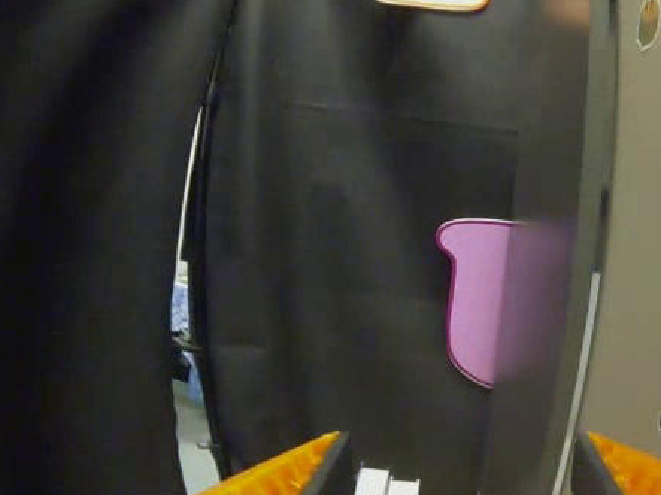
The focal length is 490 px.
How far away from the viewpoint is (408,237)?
2.088 ft

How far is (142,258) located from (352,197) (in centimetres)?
28.9

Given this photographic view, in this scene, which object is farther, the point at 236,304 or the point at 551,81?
the point at 236,304

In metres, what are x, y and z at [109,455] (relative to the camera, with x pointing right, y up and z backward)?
(-0.299, -0.287, -0.506)

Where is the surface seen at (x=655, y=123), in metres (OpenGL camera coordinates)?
(0.169, 0.078, -0.203)

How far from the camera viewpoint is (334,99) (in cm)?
61.7

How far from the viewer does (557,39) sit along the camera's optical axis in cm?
33.6

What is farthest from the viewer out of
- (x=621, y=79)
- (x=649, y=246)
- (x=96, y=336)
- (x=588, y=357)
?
(x=96, y=336)

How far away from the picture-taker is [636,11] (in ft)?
0.718

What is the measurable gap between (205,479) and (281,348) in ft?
1.042

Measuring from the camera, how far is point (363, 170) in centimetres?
63.1

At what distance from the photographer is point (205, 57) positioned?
0.554 m

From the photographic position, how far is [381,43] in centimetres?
59.3

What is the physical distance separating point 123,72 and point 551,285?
0.505 meters

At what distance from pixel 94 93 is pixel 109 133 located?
0.181 feet

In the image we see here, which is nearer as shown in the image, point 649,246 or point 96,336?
point 649,246

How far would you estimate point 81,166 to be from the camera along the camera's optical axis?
46.7 cm

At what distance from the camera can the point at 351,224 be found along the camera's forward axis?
0.643 meters

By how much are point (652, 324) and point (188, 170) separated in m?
0.546

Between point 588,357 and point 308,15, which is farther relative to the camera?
point 308,15

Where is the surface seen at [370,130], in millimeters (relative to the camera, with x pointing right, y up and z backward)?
(49, 177, -621)

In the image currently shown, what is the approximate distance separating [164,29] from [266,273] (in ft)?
1.241

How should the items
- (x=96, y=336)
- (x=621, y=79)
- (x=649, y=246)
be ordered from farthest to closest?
(x=96, y=336) → (x=621, y=79) → (x=649, y=246)
